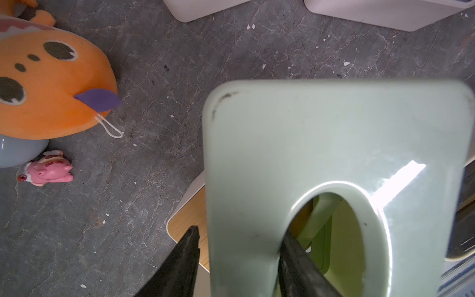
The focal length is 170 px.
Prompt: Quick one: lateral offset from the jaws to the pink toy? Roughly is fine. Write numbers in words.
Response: Twenty-six centimetres left

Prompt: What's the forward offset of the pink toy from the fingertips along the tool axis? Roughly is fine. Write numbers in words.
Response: Thirteen centimetres

